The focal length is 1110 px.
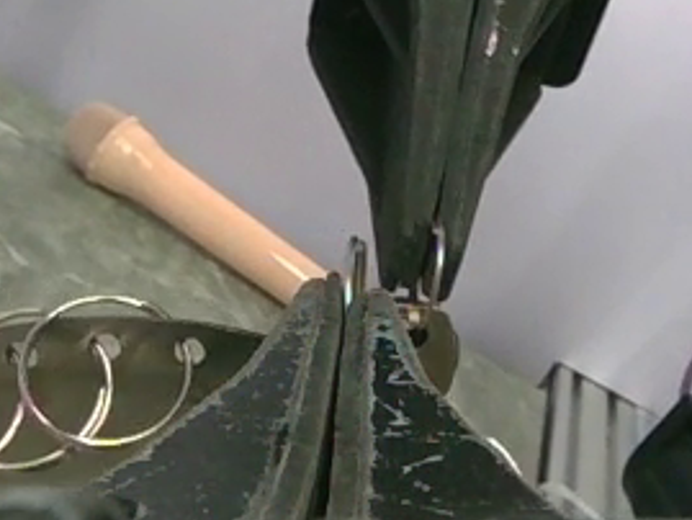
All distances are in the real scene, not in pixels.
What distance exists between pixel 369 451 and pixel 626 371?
75.9cm

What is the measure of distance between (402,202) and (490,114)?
0.02 metres

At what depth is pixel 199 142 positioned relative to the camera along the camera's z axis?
81.4cm

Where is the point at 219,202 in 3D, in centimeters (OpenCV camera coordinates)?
(-7.9, -3.8, 71.2)

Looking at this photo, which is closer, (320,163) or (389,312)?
(389,312)

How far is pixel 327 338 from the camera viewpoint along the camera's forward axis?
0.12 m

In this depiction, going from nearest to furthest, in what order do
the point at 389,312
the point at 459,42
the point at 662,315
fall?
the point at 389,312
the point at 459,42
the point at 662,315

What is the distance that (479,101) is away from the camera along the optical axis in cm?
17.7

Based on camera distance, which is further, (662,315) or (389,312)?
(662,315)

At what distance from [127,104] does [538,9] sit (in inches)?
26.15

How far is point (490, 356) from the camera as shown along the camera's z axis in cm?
83.4

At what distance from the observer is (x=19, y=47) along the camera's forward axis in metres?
0.82

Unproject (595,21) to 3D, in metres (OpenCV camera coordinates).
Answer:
(0.054, -0.051, 0.234)

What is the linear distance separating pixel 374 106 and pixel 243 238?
1.642 ft

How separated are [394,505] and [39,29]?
784mm

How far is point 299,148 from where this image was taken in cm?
79.9

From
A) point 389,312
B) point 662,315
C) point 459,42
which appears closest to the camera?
point 389,312

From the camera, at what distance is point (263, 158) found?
0.81 m

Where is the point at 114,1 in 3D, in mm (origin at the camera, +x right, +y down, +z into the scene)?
(-164, -185, 786)

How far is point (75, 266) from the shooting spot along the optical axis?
2.088 ft

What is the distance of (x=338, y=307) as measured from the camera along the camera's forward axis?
132 mm

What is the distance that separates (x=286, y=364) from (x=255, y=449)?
0.02m
